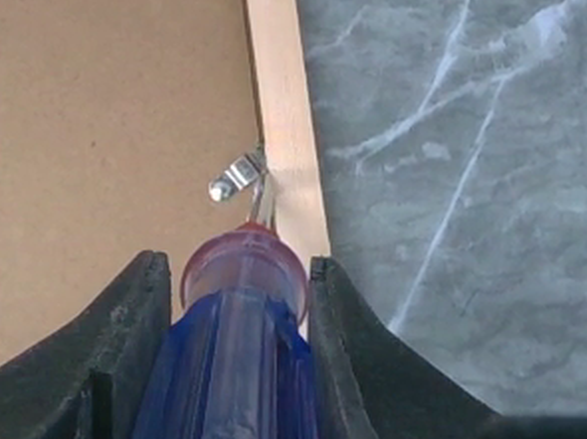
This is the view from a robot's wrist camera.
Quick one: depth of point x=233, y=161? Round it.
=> approximately 27 cm
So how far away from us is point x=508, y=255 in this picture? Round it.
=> approximately 27 cm
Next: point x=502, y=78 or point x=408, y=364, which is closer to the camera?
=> point x=408, y=364
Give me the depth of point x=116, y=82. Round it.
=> approximately 27 cm
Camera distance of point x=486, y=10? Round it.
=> approximately 28 cm
